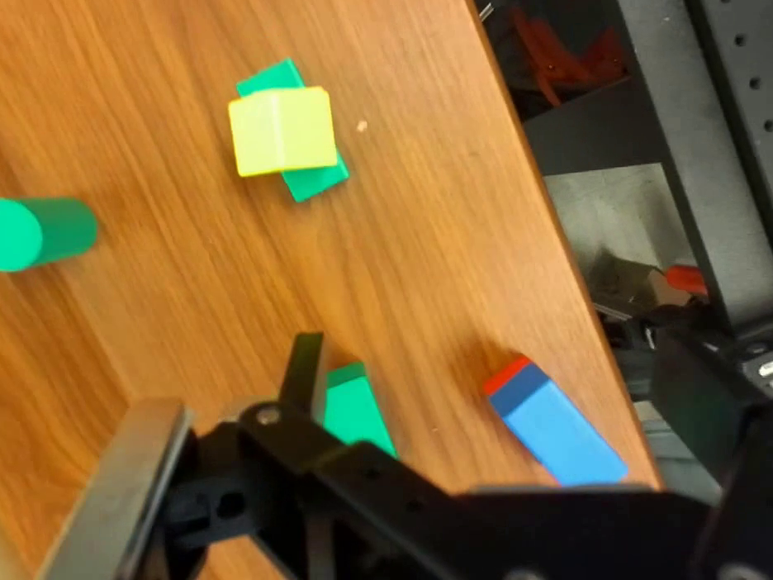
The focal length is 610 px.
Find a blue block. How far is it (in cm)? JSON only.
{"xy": [564, 431], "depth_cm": 29.9}
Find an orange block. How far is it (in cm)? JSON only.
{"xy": [506, 376], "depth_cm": 32.3}
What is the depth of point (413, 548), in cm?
7.3
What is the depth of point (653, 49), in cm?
35.1
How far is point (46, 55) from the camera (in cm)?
30.0
